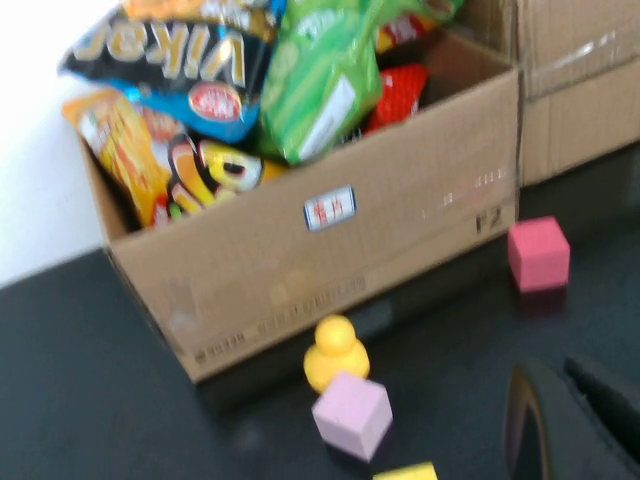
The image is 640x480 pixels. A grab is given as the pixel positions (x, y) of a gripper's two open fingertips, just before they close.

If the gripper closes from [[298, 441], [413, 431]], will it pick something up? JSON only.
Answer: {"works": true}

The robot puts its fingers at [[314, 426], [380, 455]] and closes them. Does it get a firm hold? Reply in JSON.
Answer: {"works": true}

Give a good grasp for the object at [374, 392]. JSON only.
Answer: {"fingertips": [[299, 434], [412, 405]]}

